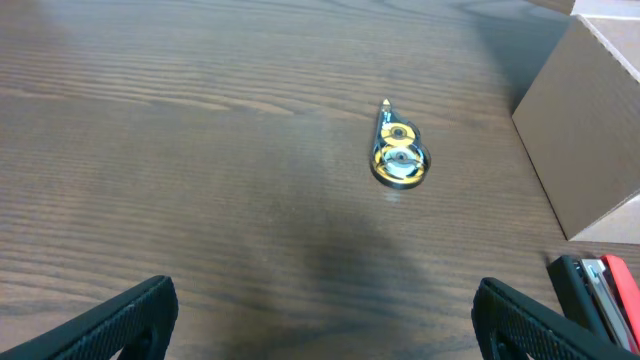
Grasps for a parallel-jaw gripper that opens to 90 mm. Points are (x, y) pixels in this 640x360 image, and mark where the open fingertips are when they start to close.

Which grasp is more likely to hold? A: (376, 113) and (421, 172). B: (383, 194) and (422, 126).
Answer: B

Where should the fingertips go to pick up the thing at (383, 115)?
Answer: [[362, 135], [442, 150]]

